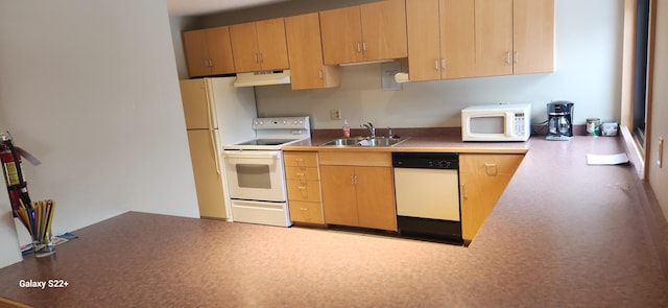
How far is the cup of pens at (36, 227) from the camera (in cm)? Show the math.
Edge pixels: (36, 201), (36, 257)
Physical size ≈ 18.8 cm
Size in the image = 257 − 201 = 56 px
Focal length ≈ 430 px
Depth = focal length × physical size ÷ size in the image = 430 × 18.8 ÷ 56 = 144.4 cm
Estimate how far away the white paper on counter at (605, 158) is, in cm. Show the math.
Edge pixels: (586, 159), (628, 158)
Physical size ≈ 23.4 cm
Size in the image = √((628 − 586)² + (159 − 158)²) = 42 px
Depth = focal length × physical size ÷ size in the image = 430 × 23.4 ÷ 42 = 239.6 cm
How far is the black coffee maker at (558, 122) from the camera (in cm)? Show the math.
Edge pixels: (559, 100), (559, 139)
Physical size ≈ 29.4 cm
Size in the image = 139 − 100 = 39 px
Depth = focal length × physical size ÷ size in the image = 430 × 29.4 ÷ 39 = 324.2 cm
